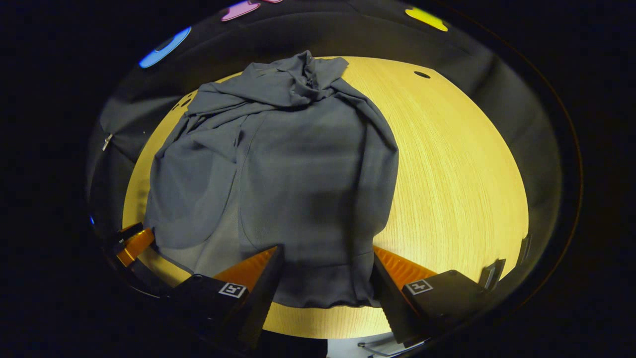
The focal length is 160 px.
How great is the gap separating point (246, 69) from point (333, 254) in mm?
615

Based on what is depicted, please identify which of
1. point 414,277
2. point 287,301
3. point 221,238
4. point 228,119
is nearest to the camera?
point 414,277

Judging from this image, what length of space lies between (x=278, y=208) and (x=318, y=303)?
4.72 inches

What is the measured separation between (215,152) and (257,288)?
8.53 inches

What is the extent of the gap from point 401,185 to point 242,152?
0.20 metres

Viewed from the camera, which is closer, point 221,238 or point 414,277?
point 414,277

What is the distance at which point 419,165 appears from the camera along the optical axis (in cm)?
17.4

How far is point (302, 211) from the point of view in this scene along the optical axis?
0.16 m

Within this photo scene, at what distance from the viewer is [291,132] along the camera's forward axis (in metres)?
0.20

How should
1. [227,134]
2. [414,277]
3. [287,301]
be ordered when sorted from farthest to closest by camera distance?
[227,134], [287,301], [414,277]

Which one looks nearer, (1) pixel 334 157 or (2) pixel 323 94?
(1) pixel 334 157

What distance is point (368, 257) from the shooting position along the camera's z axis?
12.5 cm

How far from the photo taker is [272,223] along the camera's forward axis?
15.3cm

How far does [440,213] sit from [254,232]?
0.691 ft

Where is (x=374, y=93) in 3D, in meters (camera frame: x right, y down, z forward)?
(0.108, -0.200, 0.254)

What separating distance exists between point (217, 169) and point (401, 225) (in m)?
0.25

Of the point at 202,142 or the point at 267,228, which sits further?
the point at 202,142

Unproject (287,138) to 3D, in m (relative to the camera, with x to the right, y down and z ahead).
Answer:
(-0.041, -0.066, 0.199)

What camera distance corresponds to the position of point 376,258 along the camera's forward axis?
0.11 metres

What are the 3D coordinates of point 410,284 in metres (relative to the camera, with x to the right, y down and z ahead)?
(0.054, 0.068, 0.065)

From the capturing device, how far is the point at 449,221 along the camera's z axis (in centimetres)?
13.7

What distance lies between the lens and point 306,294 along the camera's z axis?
0.12m

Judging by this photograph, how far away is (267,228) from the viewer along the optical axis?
0.493 feet
